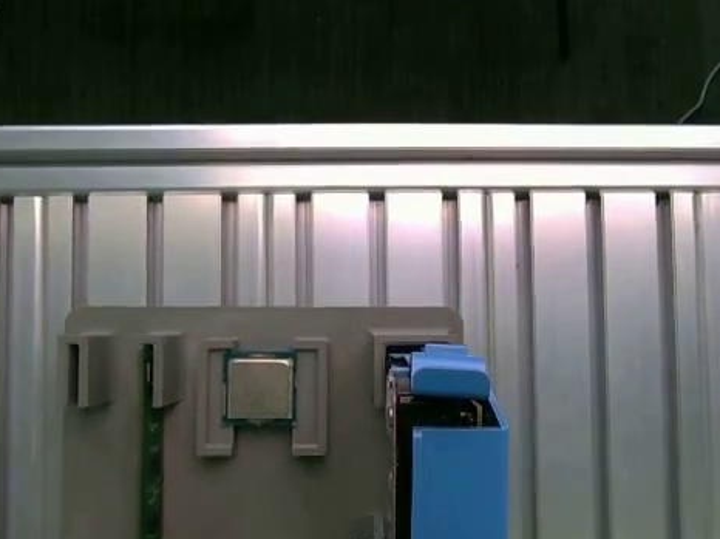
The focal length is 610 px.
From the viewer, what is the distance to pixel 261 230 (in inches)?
13.08

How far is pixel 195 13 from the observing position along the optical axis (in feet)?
3.905

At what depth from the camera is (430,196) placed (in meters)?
0.333

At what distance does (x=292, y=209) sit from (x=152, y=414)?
0.126m

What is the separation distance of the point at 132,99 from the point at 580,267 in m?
1.058

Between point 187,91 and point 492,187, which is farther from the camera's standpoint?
point 187,91

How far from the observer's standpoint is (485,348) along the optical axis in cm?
32.4

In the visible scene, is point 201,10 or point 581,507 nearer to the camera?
point 581,507

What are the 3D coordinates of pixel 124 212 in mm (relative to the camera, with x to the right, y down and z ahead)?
(-125, -30, 334)

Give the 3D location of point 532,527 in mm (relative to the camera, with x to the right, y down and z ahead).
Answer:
(92, 138, 314)

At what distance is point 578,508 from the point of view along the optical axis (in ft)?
1.029

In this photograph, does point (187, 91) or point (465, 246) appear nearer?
point (465, 246)

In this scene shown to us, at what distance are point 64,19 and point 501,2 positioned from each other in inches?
32.54

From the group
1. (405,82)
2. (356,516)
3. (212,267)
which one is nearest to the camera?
(356,516)

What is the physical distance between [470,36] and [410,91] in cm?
16.0

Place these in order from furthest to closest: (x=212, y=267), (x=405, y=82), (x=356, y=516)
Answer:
1. (x=405, y=82)
2. (x=212, y=267)
3. (x=356, y=516)

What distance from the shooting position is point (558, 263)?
328 millimetres

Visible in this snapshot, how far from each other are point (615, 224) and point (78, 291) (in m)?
0.292

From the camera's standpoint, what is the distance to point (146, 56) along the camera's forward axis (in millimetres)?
1186

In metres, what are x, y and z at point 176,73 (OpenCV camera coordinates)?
(-0.340, -0.365, 1.180)

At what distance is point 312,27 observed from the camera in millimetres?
1180

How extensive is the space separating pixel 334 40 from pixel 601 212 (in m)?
0.952

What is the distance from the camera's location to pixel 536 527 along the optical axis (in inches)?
12.31
